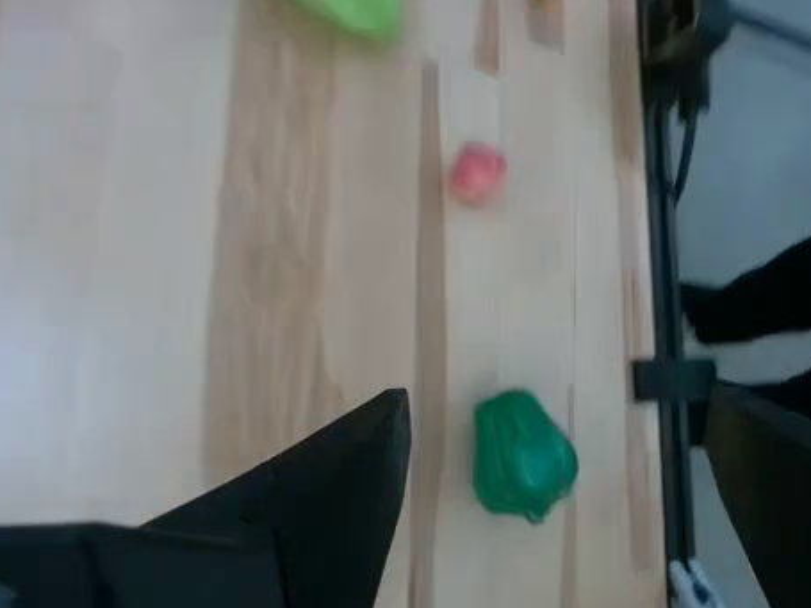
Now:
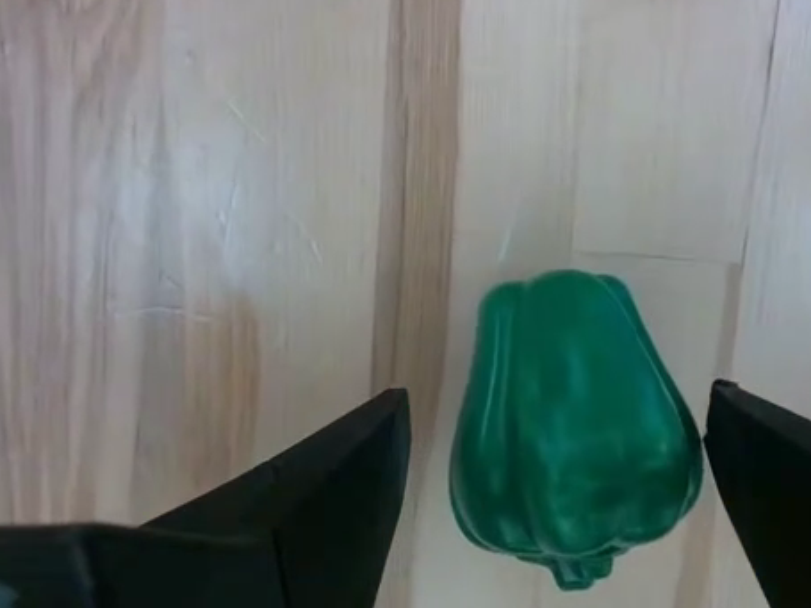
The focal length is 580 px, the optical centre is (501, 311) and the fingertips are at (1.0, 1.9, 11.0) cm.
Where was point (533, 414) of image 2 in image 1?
[510, 447]
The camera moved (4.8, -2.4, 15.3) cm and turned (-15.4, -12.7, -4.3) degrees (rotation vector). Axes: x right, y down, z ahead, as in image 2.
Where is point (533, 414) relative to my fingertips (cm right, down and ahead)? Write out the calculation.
Same point in image 1: (510, 447)
Lens distortion: small
With the camera's turn undone = (510, 447) rotated by (15.4, 12.7, 4.3) degrees = (635, 295)
Disparity in y = 295 - 414 = -119 px
Pixels from centre = 295 - 311 = -16 px
Depth = (focal length · move down - pixels from centre · move ahead) / disparity = (580 · (-2.4) - (-16) · 15.3) / (-119) = (-1392 - (-244.8)) / (-119) = -1147.2 / (-119) = 9.6 cm
Right of the camera = (x - centre x) · depth / focal length = (533 - 501) · 9.6 / 580 = 0.5 cm
Down from the camera = (y - centre y) · depth / focal length = (414 - 311) · 9.6 / 580 = 1.7 cm
Offset = (right, down, depth) - fingertips = (0.5, 1.7, 9.6) - (1.0, 1.9, 11.0) = (-0.5, -0.2, -1.4) cm
Between the fingers? yes
